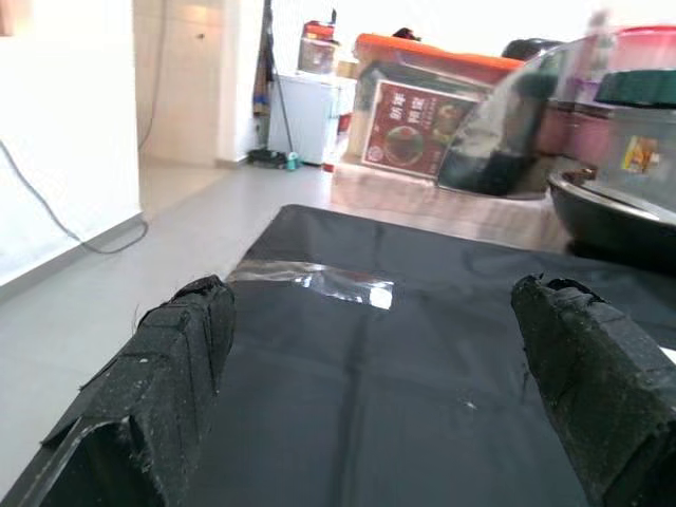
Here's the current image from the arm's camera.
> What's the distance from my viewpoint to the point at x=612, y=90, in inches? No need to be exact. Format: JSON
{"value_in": 25}
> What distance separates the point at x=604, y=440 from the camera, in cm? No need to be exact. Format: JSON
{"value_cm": 7}
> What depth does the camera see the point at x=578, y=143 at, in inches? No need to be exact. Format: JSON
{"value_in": 34}
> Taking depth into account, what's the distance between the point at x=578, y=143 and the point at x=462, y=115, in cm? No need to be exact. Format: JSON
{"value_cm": 24}
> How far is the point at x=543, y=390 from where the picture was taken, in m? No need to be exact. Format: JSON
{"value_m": 0.09}
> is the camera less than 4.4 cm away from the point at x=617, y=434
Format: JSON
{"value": false}
